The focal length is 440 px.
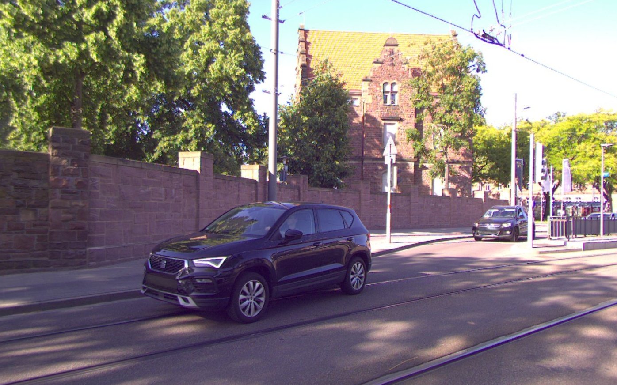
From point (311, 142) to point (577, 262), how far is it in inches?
644

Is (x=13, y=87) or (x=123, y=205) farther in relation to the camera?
(x=13, y=87)

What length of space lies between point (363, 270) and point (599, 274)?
19.9ft

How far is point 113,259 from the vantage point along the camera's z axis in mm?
9320

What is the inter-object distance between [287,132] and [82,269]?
18666mm

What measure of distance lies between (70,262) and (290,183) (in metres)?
12.5

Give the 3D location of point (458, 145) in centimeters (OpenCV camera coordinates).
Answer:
(1524, -458, 4573)

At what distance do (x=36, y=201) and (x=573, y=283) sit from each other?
10.8 m

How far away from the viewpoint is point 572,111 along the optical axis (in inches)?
2041

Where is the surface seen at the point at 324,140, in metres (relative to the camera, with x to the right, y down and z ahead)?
(0.91, -3.01, 26.39)

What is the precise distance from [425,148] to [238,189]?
1138 inches

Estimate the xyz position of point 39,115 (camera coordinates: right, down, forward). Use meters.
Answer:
(-11.96, -3.32, 18.69)

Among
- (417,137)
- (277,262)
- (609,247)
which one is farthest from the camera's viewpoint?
(417,137)

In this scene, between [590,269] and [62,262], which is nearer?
[62,262]

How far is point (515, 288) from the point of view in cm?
827

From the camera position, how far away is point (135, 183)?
400 inches

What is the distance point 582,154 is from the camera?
4989 centimetres

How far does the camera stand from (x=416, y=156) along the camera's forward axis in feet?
147

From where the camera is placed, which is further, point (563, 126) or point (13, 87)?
point (563, 126)

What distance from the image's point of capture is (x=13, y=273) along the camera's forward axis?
7.63 meters

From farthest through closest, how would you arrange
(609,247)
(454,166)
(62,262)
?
(454,166) → (609,247) → (62,262)

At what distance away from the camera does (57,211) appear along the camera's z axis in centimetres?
842

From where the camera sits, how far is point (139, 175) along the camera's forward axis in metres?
10.3
